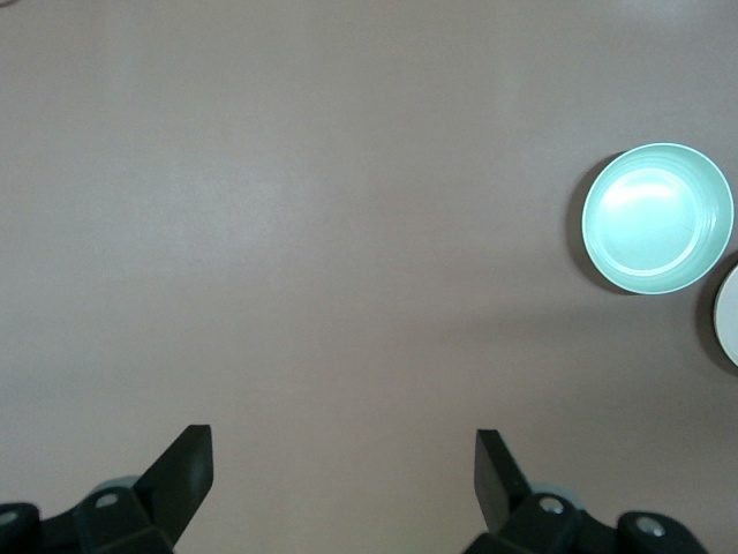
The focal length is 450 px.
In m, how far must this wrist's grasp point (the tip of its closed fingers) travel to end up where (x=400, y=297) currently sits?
0.468

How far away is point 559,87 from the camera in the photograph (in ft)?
1.945

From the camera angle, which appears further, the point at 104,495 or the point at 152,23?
the point at 152,23

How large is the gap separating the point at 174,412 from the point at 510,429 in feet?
1.611

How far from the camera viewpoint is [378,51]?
59.1cm

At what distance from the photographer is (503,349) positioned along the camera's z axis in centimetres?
63.4

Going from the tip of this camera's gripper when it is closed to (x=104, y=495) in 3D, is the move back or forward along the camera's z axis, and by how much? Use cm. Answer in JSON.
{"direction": "back", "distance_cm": 6.0}

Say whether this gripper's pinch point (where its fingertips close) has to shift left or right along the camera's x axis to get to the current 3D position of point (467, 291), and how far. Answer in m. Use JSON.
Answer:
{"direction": "right", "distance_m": 0.143}

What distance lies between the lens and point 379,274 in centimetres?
62.5

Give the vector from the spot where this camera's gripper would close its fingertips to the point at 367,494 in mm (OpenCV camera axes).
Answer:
(2, 254, 498)

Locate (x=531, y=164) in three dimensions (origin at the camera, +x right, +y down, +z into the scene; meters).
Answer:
(0.215, -0.160, 0.605)

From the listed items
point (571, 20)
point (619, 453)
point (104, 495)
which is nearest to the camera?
point (104, 495)

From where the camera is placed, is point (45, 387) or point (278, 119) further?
point (45, 387)

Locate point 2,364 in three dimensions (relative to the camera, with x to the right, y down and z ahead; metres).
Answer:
(-0.541, 0.120, 0.648)

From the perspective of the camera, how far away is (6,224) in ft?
2.050

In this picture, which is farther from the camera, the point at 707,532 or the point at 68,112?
the point at 707,532

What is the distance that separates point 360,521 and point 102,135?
664mm

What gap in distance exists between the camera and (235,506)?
0.668 metres

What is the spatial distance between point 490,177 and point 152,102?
471 millimetres

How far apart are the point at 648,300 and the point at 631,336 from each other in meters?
0.055

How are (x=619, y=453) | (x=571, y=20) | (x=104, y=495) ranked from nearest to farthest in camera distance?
1. (x=104, y=495)
2. (x=571, y=20)
3. (x=619, y=453)

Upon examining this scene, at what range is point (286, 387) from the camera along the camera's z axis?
646 mm

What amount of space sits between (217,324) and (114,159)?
26.8cm

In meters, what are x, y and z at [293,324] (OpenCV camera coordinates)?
(-0.112, 0.061, 0.635)

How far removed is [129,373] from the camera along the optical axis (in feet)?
2.123

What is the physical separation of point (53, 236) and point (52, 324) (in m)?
0.128

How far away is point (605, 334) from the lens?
2.065ft
